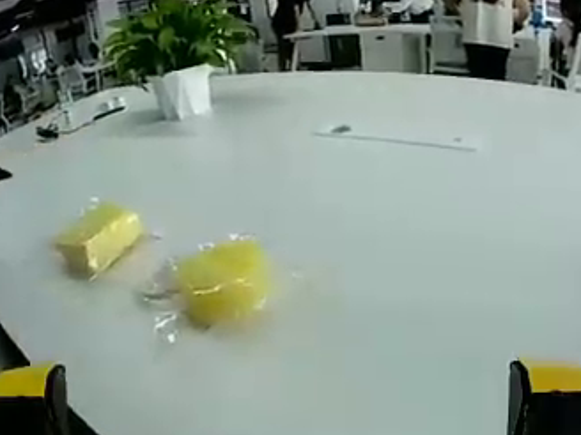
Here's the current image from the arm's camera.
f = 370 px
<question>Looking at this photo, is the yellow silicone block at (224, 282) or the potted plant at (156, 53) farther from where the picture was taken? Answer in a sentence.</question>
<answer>Comparing how far the yellow silicone block at (224, 282) and the potted plant at (156, 53) are from the camera, the farther is the potted plant.</answer>
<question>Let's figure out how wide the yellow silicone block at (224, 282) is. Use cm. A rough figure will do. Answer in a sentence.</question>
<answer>The estimated width of the yellow silicone block at (224, 282) is 8 cm.</answer>
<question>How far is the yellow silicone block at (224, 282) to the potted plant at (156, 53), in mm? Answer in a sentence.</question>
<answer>The straight-line distance between the yellow silicone block at (224, 282) and the potted plant at (156, 53) is 711 mm.</answer>
